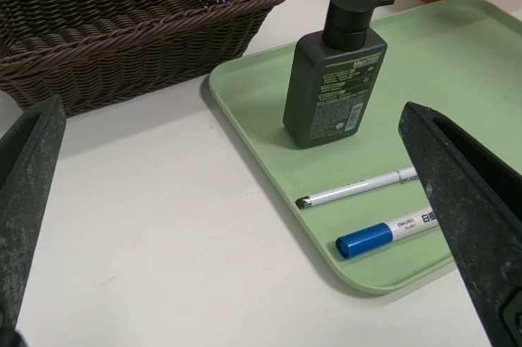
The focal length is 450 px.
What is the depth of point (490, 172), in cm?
9.4
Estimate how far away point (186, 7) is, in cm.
53.9
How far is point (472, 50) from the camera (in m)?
0.496
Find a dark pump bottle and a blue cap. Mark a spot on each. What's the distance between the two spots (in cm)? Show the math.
Dark pump bottle: pixel (339, 53), depth ≈ 33.1 cm
Blue cap: pixel (373, 237), depth ≈ 32.3 cm
Gap in the image plane ≈ 13.5 cm
Depth gap = 33.1 - 32.3 = 0.8 cm
Distance = sqrt(gap in the image plane^2 + depth gap^2) = sqrt(13.5^2 + 0.8^2) = 13.5 cm
